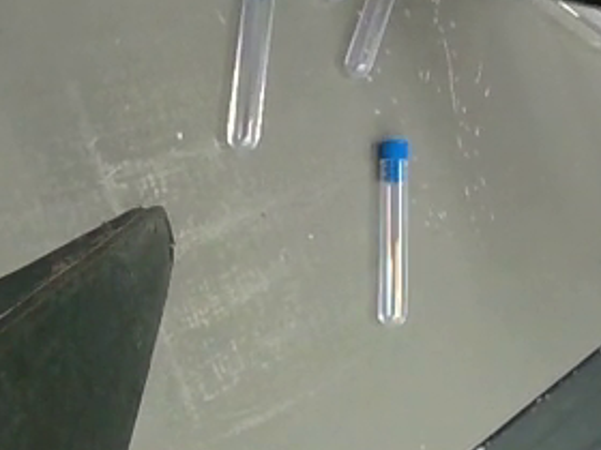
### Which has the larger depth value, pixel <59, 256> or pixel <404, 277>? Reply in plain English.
Given pixel <59, 256> and pixel <404, 277>, the farther one from the lens is pixel <404, 277>.

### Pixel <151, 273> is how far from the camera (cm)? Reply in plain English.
From the lens, pixel <151, 273> is about 14.6 cm away.

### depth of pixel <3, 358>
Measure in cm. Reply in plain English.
Along the camera's viewing axis, pixel <3, 358> is 9.7 cm out.

